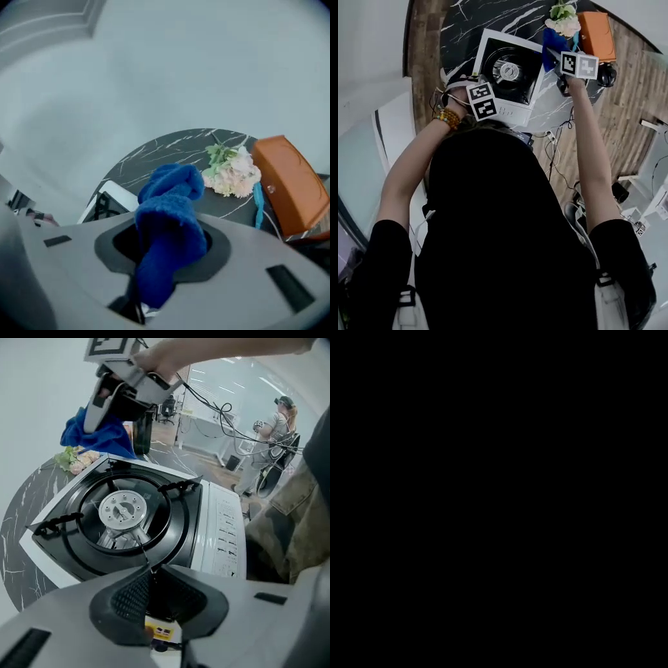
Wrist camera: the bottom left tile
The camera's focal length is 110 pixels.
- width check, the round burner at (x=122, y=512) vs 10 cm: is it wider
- no
